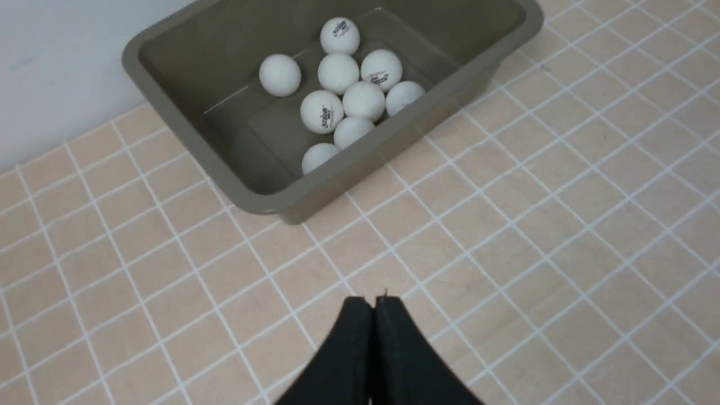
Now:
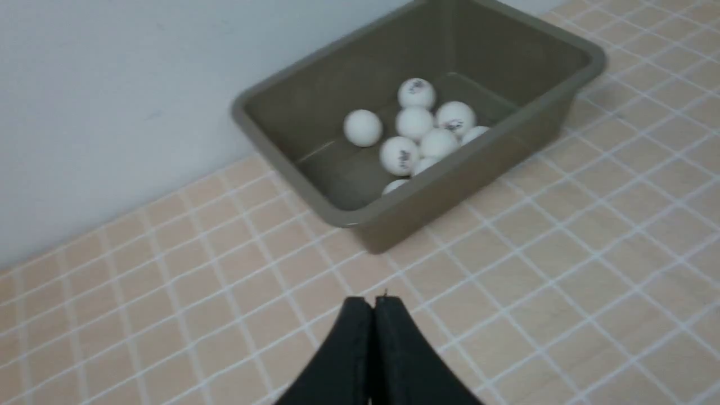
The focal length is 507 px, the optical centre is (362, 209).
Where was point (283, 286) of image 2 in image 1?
[191, 263]
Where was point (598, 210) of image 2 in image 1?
[518, 175]
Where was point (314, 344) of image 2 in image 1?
[226, 328]
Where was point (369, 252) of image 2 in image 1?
[286, 221]
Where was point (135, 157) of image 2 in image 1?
[5, 110]
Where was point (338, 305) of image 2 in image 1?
[253, 282]
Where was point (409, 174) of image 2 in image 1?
[332, 134]
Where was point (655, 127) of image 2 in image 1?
[577, 82]
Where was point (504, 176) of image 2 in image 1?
[427, 135]
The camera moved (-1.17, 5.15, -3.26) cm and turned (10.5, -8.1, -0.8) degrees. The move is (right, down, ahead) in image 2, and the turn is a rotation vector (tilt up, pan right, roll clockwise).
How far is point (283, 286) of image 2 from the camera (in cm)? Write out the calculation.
Same point in image 1: (191, 263)
Lens distortion: small
Without the rotation = (191, 263) rotated by (-10.5, 8.1, 0.8) degrees = (262, 354)
Parallax in y = 354 - 286 = 68 px
Pixels from centre = 354 - 209 = 145 px
Depth = (focal length * move down - pixels from centre * move ahead) / parallax = (507 * 5.15 - 145 * (-3.26)) / 68 = (2611.05 - (-472.7)) / 68 = 3083.75 / 68 = 45.3 cm
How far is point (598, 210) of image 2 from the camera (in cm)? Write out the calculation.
Same point in image 1: (518, 175)
Lens distortion: small
Without the rotation = (518, 175) rotated by (-10.5, 8.1, 0.8) degrees = (602, 272)
Parallax in y = 272 - 210 = 62 px
Pixels from centre = 272 - 209 = 63 px
Depth = (focal length * move down - pixels from centre * move ahead) / parallax = (507 * 5.15 - 63 * (-3.26)) / 62 = (2611.05 - (-205.38)) / 62 = 2816.43 / 62 = 45.4 cm
